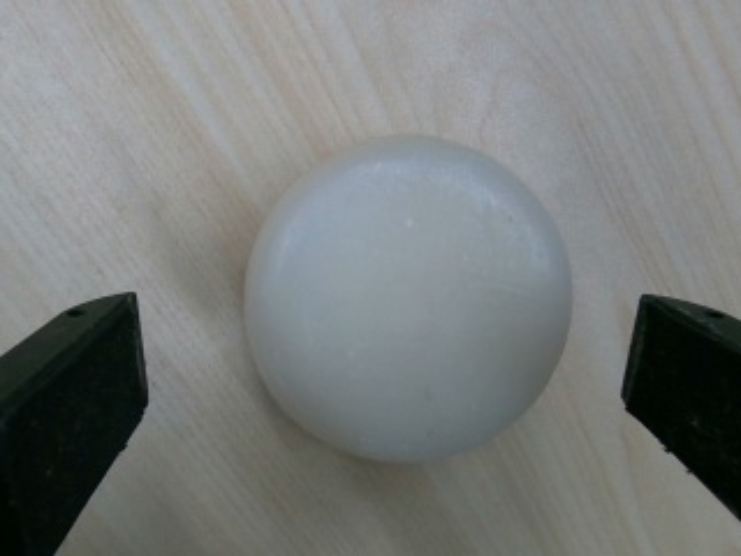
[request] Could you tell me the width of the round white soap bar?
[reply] approximately 0.07 m
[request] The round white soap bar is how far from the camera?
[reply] approximately 0.09 m
